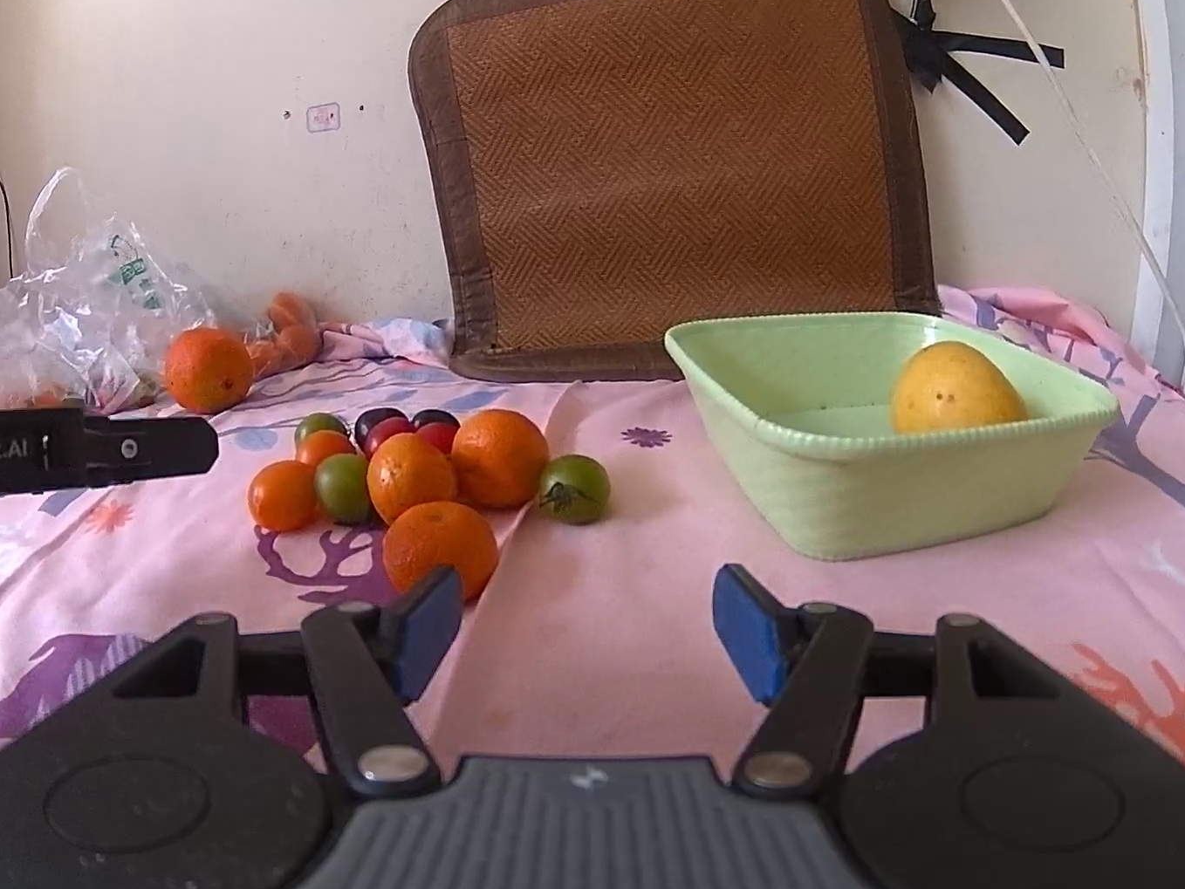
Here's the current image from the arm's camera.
After releasing the yellow fruit seen at (950, 386), which way in the camera image should the wrist move to get to the green tomato seen at (572, 495), right or left?
[A] left [B] right
[A]
The green tray seen at (791, 397) would vanish from the frame earliest under a pan in which direction, right or left?
[A] left [B] right
[A]
Suppose the robot is aiming for the yellow fruit seen at (950, 386) but is positioned above the green tomato seen at (572, 495) by mistake. To fix this, should it move right or left?
[A] left [B] right
[B]
